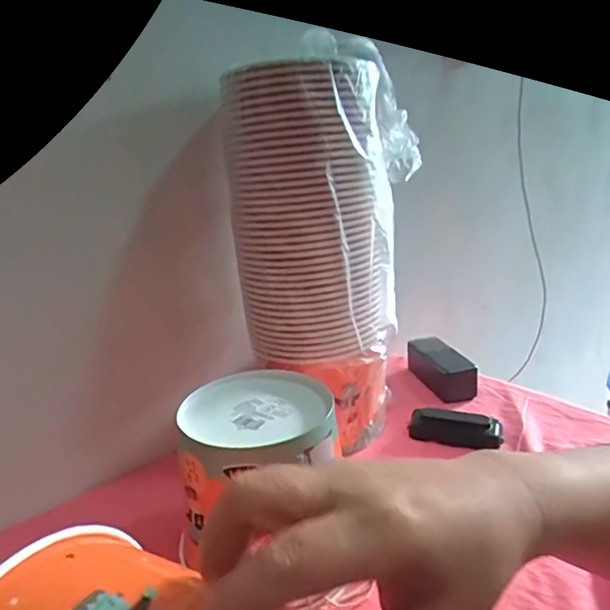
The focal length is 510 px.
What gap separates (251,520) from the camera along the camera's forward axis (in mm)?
173

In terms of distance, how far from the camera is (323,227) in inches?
20.34

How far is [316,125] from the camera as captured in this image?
49.6cm

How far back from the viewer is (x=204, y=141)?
0.566 meters

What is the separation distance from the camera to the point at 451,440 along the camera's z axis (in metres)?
0.611

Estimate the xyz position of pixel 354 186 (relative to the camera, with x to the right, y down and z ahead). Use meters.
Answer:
(0.049, -0.119, 0.512)

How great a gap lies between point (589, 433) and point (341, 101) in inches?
19.13

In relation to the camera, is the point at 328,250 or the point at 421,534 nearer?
the point at 421,534

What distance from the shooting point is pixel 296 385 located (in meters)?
0.475

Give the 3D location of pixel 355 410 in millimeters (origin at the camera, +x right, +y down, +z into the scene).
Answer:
(59, 121, 590)

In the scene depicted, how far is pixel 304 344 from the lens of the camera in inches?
21.52

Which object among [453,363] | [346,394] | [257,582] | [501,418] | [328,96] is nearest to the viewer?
[257,582]

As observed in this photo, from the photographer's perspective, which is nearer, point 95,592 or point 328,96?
point 95,592

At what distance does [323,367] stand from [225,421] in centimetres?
15.8

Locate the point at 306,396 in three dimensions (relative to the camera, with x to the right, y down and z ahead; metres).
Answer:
(0.001, 0.081, 0.456)

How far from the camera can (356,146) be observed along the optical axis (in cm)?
49.6

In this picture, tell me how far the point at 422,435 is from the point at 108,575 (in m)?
0.478

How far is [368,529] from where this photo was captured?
164 mm

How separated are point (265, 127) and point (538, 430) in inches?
18.95

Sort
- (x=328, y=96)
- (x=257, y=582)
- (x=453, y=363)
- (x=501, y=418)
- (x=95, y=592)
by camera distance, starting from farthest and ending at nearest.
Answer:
(x=453, y=363)
(x=501, y=418)
(x=328, y=96)
(x=95, y=592)
(x=257, y=582)

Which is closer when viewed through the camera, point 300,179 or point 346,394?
point 300,179

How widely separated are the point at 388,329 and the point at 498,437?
18.7 cm

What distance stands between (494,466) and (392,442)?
426 mm
